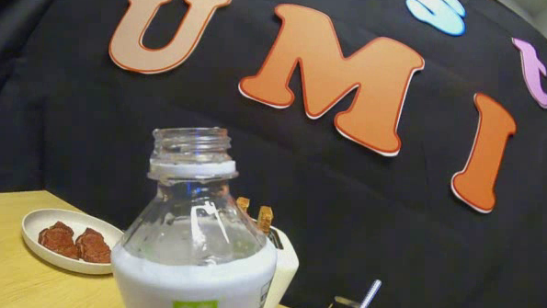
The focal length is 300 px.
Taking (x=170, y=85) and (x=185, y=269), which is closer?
(x=185, y=269)

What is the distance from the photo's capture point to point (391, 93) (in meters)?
0.549

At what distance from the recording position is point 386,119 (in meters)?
0.540

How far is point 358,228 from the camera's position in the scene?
0.513 metres

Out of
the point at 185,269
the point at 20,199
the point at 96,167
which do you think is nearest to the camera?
the point at 185,269

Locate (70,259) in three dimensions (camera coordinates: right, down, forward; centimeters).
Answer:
(-23.9, 14.0, 27.7)

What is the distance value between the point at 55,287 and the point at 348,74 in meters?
0.608

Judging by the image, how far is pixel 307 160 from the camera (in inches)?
21.10

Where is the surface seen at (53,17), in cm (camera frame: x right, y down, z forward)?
(-62.2, -54.5, 66.6)

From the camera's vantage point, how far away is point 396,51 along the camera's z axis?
22.33 inches

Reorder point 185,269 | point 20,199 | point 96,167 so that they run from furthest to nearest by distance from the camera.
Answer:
point 96,167 → point 20,199 → point 185,269

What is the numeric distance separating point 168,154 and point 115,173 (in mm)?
571

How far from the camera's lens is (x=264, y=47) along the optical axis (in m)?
0.583

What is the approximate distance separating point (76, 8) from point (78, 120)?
44.6 centimetres

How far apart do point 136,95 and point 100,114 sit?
0.102m

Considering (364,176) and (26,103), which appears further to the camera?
(26,103)

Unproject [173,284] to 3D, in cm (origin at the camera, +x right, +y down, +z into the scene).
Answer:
(-2.5, 3.8, 6.7)

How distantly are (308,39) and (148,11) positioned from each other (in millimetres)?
400

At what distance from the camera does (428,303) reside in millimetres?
485

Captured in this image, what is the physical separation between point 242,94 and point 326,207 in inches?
11.11

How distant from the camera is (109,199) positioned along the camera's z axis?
0.562 metres

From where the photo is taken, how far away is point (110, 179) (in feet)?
1.863
